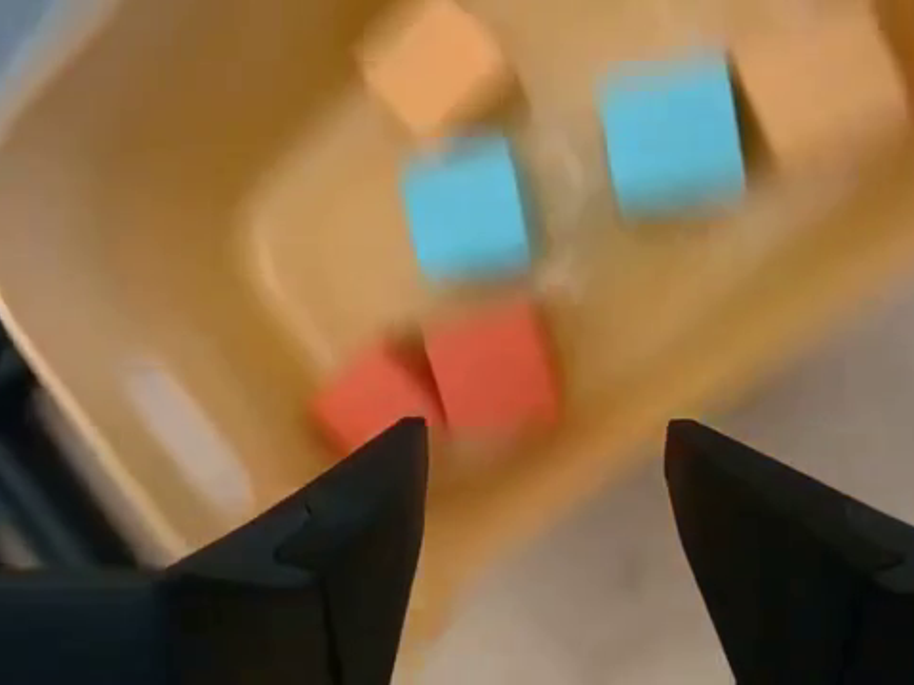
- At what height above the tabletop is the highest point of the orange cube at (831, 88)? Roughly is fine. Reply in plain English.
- Its top is 3 centimetres up.
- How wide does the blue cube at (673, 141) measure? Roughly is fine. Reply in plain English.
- Roughly 3 centimetres.
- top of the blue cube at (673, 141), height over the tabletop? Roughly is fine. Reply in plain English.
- It reaches 3 centimetres.
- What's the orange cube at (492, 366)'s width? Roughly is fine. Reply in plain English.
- I'd put it at 3 centimetres.
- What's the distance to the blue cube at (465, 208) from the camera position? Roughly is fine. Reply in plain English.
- 16 centimetres, roughly.
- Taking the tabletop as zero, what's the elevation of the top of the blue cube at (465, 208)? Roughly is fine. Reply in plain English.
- Its top is 3 centimetres up.
